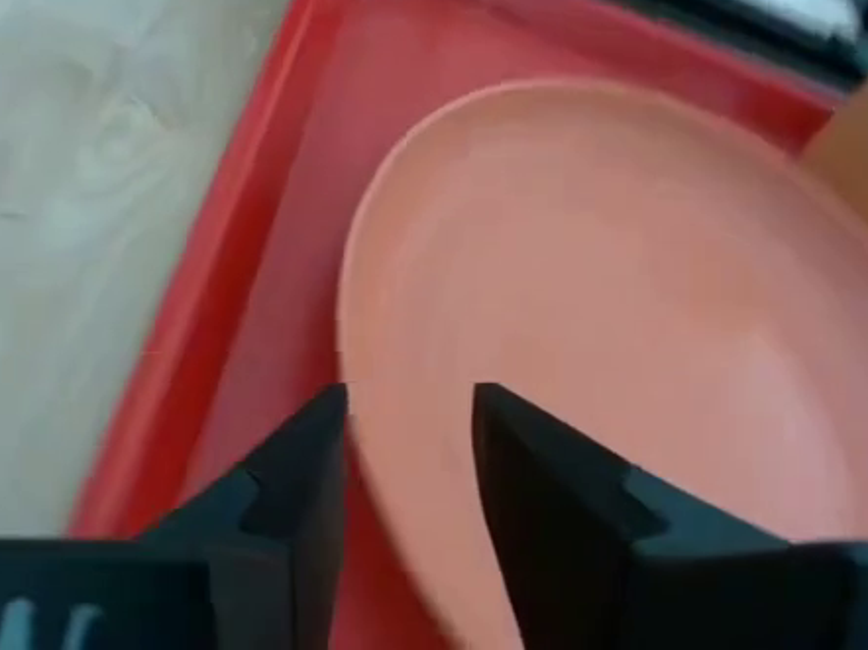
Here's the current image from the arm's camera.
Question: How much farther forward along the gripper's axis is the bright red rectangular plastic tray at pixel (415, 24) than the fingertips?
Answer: 22.0 centimeters

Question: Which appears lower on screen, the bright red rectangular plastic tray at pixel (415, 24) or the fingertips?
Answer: The fingertips

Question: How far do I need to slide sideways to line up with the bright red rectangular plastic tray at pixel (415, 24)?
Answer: Right 2.1 centimeters

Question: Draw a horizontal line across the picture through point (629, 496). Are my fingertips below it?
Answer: No

